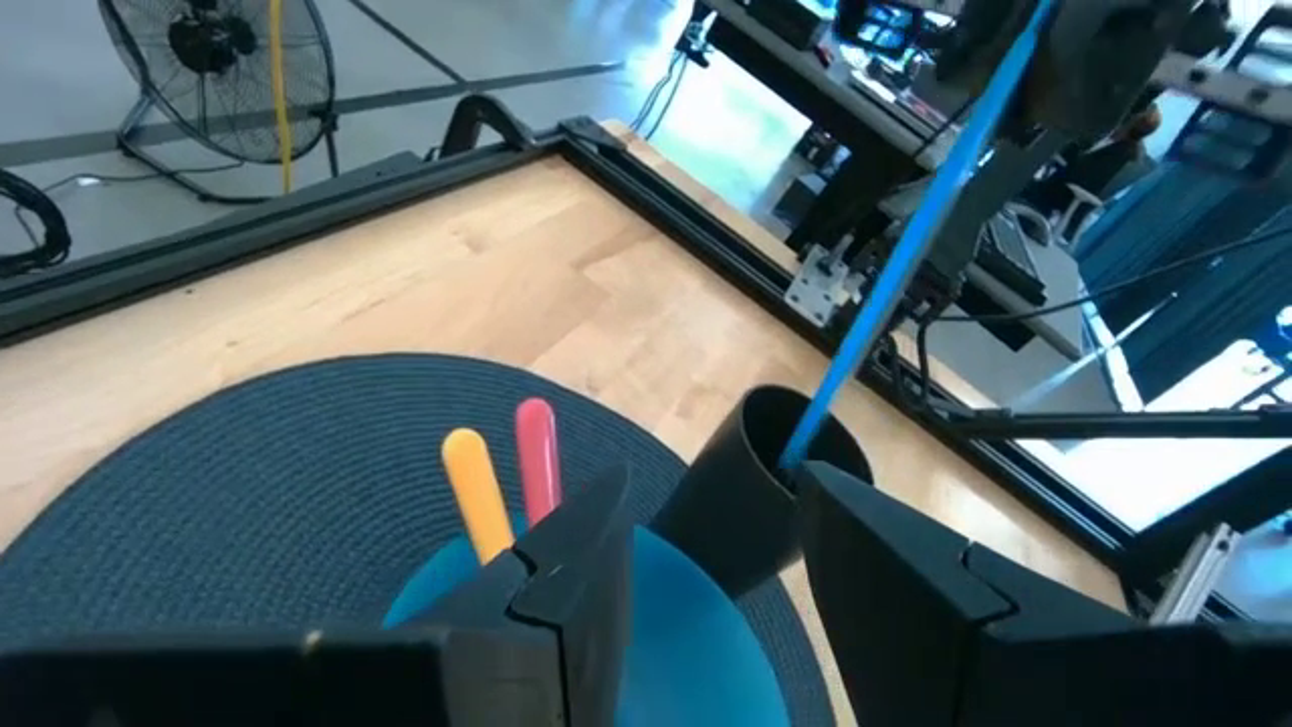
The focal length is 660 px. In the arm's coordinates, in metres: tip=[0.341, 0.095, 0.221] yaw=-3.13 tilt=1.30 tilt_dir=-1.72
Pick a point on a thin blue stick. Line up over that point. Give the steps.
Thin blue stick: pixel (957, 170)
Spot straight below the gripper: below the picture
Offset right in the picture ≈ 0.087 m
Offset up in the picture ≈ 0.150 m
Picture right, in the arm's axes = (cos(yaw), sin(yaw)) = (cos(-3.13), sin(-3.13)) = (-1.000, -0.012)
Picture up, in the arm's axes = (-sin(yaw), cos(yaw)) = (0.012, -1.000)
Move = offset right × picture right + offset up × picture up = 0.087 × (-1.000, -0.012) + 0.150 × (0.012, -1.000) = (-0.085, -0.151) m
Target = tip + move = (0.341, 0.095) + (-0.085, -0.151) = (0.256, -0.056) m
Length of the move = √((-0.085)² + (-0.151)²) = 0.173 m
Lined up already (within 0.02 m)? 0.173 ≥ 0.02, so no
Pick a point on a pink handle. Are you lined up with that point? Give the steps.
Pink handle: pixel (535, 421)
Spot straight below the gripper: below the picture
Offset right in the picture ≈ -0.003 m
Offset up in the picture ≈ 0.129 m
Picture right, in the arm's axes = (cos(yaw), sin(yaw)) = (cos(-3.13), sin(-3.13)) = (-1.000, -0.012)
Picture up, in the arm's axes = (-sin(yaw), cos(yaw)) = (0.012, -1.000)
Move = offset right × picture right + offset up × picture up = -0.003 × (-1.000, -0.012) + 0.129 × (0.012, -1.000) = (0.005, -0.129) m
Target = tip + move = (0.341, 0.095) + (0.005, -0.129) = (0.346, -0.034) m
Length of the move = √(0.005² + (-0.129)²) = 0.129 m
Lined up (within 0.02 m)? 0.129 ≥ 0.02, so no
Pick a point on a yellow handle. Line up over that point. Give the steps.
Yellow handle: pixel (465, 451)
Spot straight below the gripper: below the picture
Offset right in the picture ≈ -0.026 m
Offset up in the picture ≈ 0.106 m
Picture right, in the arm's axes = (cos(yaw), sin(yaw)) = (cos(-3.13), sin(-3.13)) = (-1.000, -0.012)
Picture up, in the arm's axes = (-sin(yaw), cos(yaw)) = (0.012, -1.000)
Move = offset right × picture right + offset up × picture up = -0.026 × (-1.000, -0.012) + 0.106 × (0.012, -1.000) = (0.027, -0.106) m
Target = tip + move = (0.341, 0.095) + (0.027, -0.106) = (0.368, -0.011) m
Length of the move = √(0.027² + (-0.106)²) = 0.109 m
Lined up already (within 0.02 m)? 0.109 ≥ 0.02, so no
